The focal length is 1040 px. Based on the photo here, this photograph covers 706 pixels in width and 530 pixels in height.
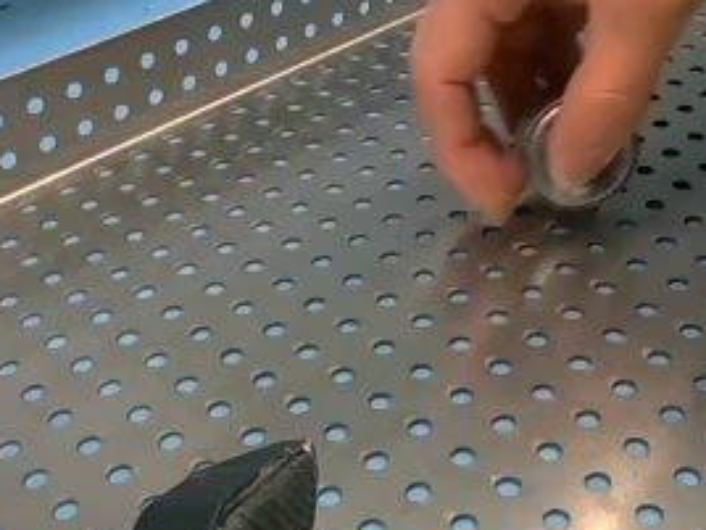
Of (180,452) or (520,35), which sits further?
(520,35)

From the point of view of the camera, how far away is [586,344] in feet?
0.941

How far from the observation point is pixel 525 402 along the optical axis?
10.64 inches

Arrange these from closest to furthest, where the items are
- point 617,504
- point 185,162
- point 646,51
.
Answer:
1. point 617,504
2. point 646,51
3. point 185,162

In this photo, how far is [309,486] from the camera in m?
0.102

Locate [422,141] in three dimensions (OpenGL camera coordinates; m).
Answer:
(0.026, 0.046, -0.388)

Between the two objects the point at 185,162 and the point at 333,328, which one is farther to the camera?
the point at 185,162

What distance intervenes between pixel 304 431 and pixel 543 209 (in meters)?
0.119

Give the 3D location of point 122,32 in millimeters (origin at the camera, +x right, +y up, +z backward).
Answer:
(-83, 84, -397)

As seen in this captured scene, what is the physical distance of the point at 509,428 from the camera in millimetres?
265

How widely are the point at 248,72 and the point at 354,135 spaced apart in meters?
0.064

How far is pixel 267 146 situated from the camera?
395 millimetres

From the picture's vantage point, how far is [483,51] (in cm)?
31.0

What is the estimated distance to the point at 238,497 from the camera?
8.7 cm

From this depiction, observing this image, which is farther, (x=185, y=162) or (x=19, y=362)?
(x=185, y=162)

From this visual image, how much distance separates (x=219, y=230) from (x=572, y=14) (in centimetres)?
13.4

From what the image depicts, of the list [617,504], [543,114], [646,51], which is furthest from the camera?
[543,114]

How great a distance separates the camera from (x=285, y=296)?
32.1 centimetres

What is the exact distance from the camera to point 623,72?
285mm

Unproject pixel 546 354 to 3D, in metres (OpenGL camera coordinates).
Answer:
(0.054, -0.025, -0.284)

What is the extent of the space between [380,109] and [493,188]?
94 mm

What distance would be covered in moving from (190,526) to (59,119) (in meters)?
0.330

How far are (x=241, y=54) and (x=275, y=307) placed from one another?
150 millimetres
